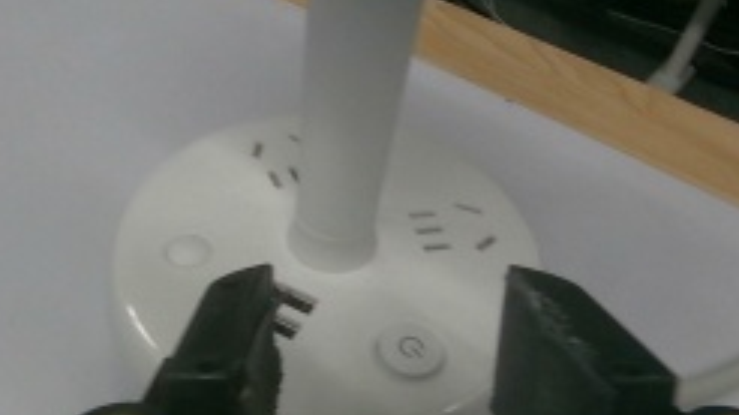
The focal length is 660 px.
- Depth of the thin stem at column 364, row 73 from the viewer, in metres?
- Close to 0.128 metres.
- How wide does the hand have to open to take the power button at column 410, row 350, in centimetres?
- Close to 1.6 centimetres.
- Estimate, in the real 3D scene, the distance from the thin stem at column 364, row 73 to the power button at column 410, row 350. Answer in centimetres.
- About 6.4 centimetres.
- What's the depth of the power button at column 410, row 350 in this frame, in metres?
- 0.154 metres from the camera.
